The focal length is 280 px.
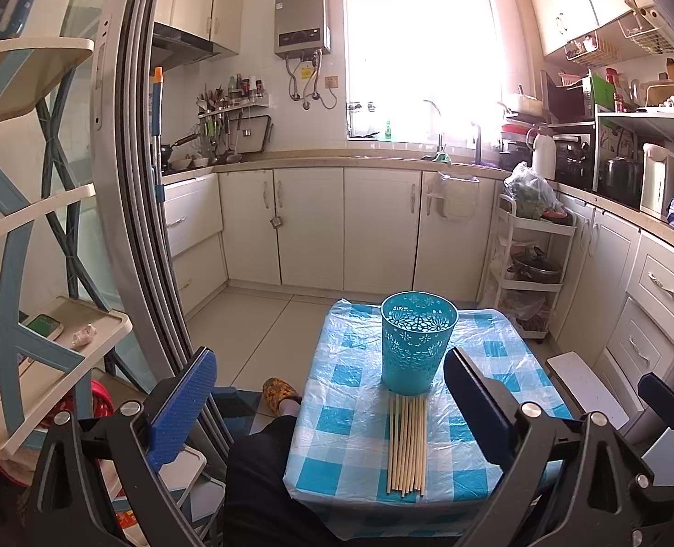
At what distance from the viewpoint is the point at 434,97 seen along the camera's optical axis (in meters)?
1.499

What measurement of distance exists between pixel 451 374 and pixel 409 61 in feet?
6.581

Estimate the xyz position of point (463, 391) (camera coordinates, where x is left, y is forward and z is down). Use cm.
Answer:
(-4.8, 9.1, 4.4)

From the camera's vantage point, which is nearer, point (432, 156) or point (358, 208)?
point (358, 208)

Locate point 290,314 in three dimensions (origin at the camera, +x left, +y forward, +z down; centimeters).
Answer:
(24.6, 147.5, 22.0)

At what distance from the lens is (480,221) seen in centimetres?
122.4

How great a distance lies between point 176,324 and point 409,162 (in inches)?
45.38

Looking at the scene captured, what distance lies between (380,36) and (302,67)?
23.16 inches

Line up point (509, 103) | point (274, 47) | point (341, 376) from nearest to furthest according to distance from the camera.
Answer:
point (341, 376), point (509, 103), point (274, 47)

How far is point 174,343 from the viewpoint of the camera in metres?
0.416

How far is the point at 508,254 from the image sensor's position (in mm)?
1047

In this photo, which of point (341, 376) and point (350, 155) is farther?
point (350, 155)

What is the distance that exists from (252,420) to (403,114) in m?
1.866

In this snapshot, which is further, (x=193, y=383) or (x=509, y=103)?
(x=509, y=103)

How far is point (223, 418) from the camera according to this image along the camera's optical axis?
2.399 feet

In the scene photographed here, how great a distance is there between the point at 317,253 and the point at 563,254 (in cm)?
126.7

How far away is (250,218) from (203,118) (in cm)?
94.9

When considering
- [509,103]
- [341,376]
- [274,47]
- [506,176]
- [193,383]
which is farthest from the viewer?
[274,47]

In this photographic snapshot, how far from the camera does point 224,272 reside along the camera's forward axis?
5.403 feet

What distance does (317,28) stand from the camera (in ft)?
4.087

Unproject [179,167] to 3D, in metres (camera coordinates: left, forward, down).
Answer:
(1.101, 1.651, -0.746)

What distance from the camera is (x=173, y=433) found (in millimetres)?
69

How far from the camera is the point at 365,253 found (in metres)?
1.433
